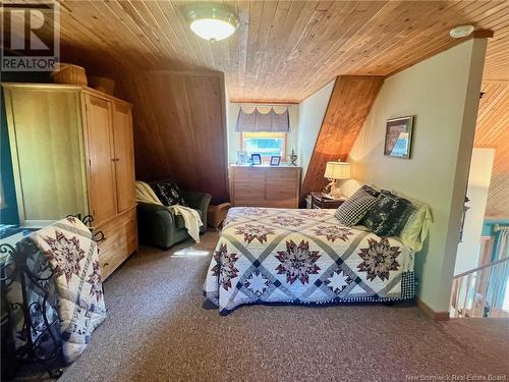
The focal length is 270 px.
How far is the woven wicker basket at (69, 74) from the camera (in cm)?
214.6
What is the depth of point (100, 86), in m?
2.627
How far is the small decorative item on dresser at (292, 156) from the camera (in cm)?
555.9
